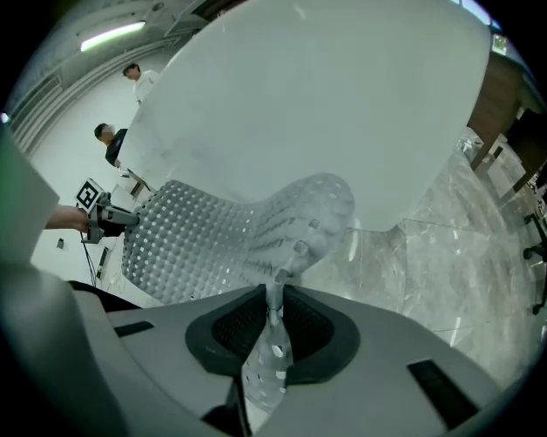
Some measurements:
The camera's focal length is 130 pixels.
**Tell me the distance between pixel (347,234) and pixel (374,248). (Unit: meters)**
About 0.106 meters

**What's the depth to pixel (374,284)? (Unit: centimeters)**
About 34.7 centimeters

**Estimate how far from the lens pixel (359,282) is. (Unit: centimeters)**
About 35.9 centimeters

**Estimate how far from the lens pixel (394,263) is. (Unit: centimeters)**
About 35.1 centimeters

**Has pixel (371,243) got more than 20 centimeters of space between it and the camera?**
Yes

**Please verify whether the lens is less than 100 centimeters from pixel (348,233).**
Yes

